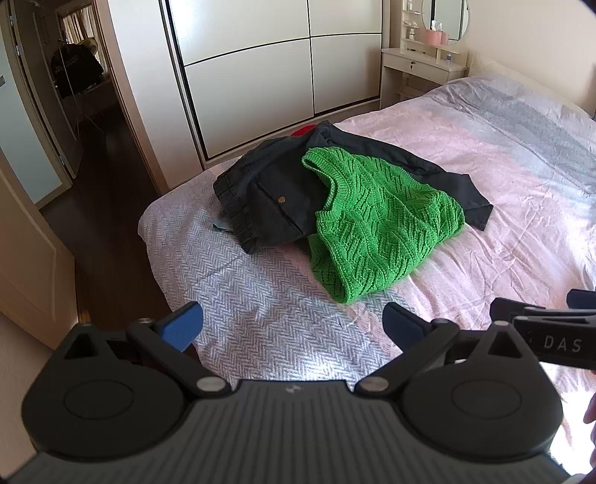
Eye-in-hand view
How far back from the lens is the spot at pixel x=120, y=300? 117.5 cm.
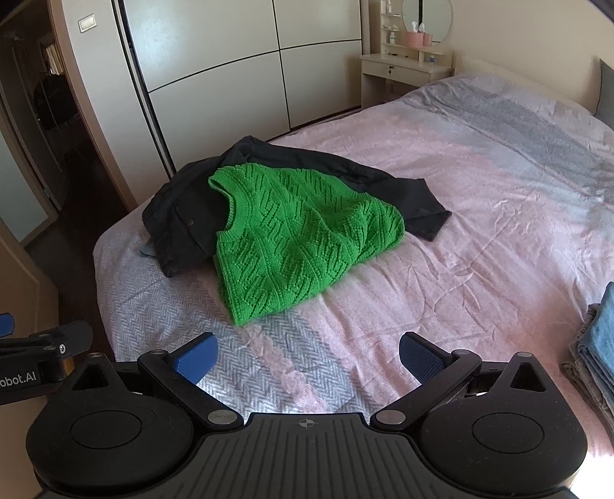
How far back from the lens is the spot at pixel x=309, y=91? 175.5 cm.
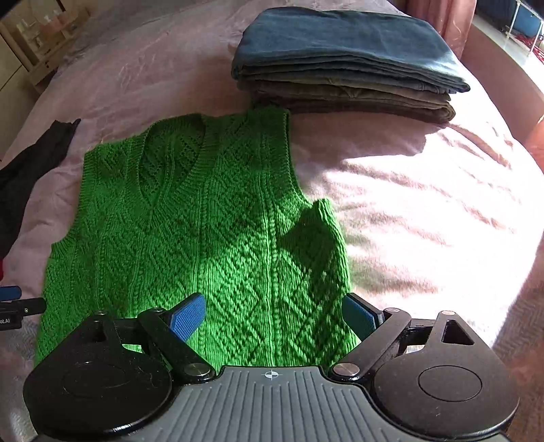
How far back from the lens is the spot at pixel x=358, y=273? 20.9 cm.
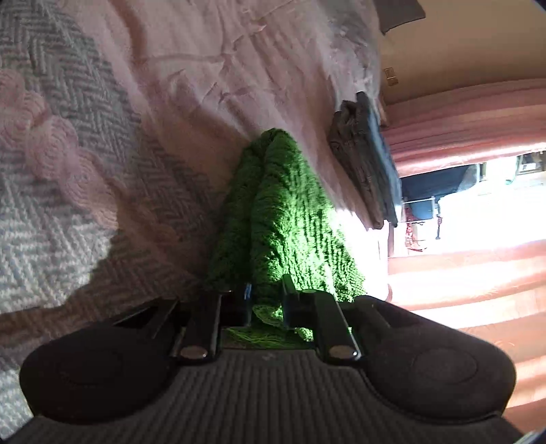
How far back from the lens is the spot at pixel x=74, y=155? 10.9 cm.
